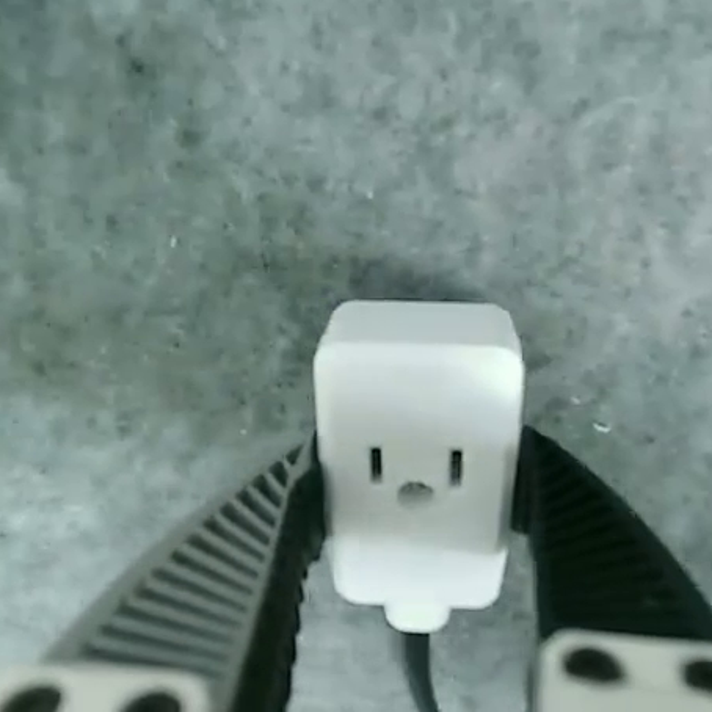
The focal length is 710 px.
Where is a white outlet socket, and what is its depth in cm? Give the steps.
Position in the image: (417, 432)
Opposite edges: (322, 466), (515, 466)
Span in the image = 515 - 322 = 193 px
Physical span ~ 2.8 cm
Depth = focal length * physical span / span in the image = 710 * 2.8 / 193 = 10.3 cm
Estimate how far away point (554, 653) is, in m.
0.072
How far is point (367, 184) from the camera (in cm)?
10.6
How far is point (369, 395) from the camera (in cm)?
9.8
